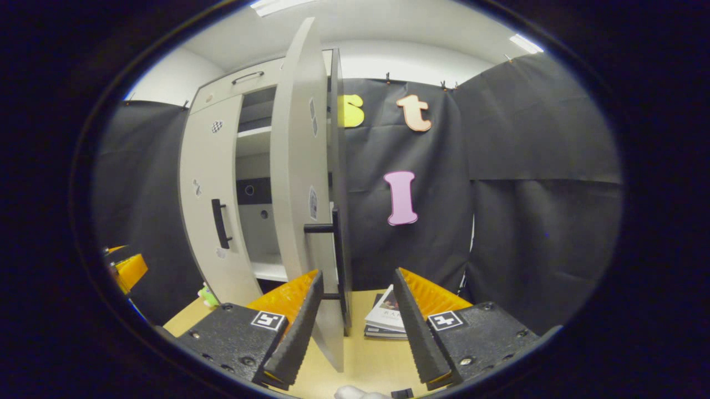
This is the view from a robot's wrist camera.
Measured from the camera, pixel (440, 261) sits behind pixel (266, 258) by 0.339 meters.
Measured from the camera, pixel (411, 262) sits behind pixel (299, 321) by 0.915 meters.
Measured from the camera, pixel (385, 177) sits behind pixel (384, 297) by 0.277 meters.
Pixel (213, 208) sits 0.334 meters from the camera.
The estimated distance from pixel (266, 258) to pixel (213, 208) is 0.404 meters.
